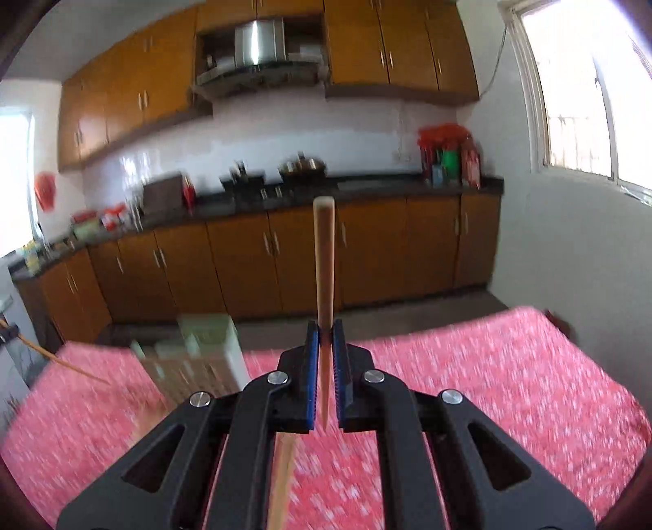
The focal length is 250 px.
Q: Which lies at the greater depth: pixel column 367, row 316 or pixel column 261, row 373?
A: pixel column 367, row 316
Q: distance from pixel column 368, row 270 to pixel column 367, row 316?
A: approximately 1.0 ft
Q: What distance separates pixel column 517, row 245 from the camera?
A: approximately 4.3 ft
